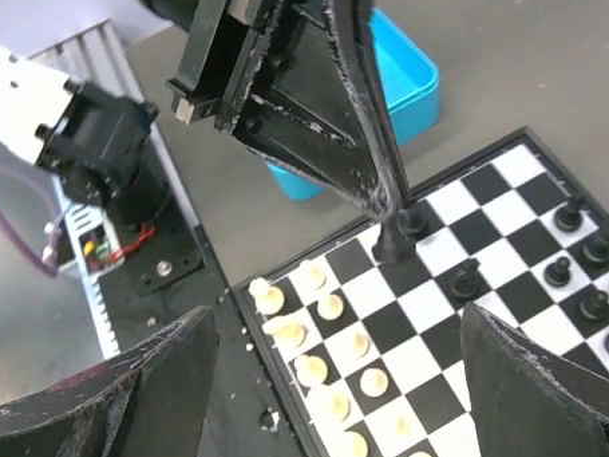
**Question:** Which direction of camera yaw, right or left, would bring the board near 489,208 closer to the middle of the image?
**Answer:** right

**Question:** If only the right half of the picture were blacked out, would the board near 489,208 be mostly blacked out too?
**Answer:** yes

